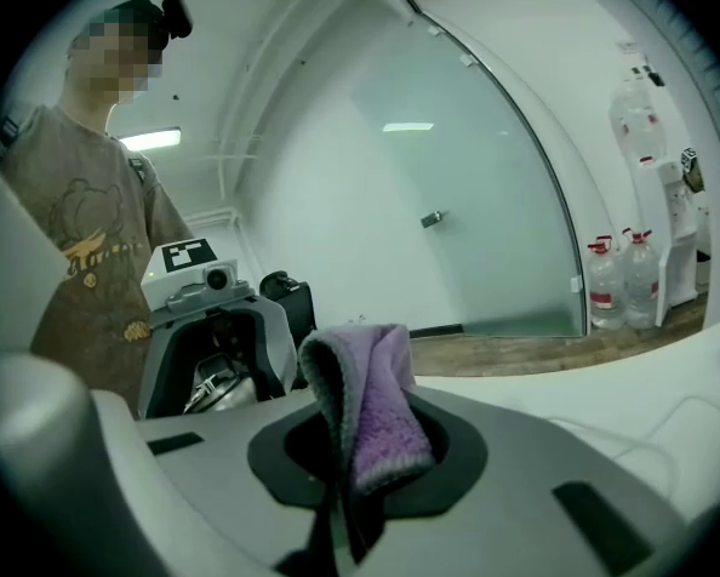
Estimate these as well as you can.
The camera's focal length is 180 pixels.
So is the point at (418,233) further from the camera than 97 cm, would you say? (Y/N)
Y
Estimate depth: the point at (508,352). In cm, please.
102.3 cm from the camera.
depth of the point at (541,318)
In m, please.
Estimated at 0.922 m.
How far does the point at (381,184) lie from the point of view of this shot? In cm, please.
141.8 cm.
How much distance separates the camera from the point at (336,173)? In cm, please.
Around 166.7 cm.
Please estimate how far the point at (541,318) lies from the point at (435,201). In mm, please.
It comes to 1112 mm.
